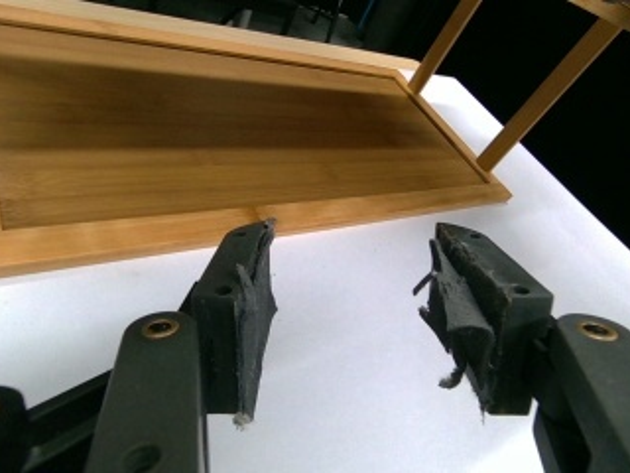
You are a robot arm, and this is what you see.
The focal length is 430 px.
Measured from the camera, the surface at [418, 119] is 19.5 inches away.
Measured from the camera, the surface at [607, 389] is 2.2 inches away.
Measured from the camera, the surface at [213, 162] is 11.7 inches away.
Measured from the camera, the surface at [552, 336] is 2.8 inches away.
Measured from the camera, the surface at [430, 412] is 9.7 inches away.
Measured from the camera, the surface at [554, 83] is 15.6 inches away.
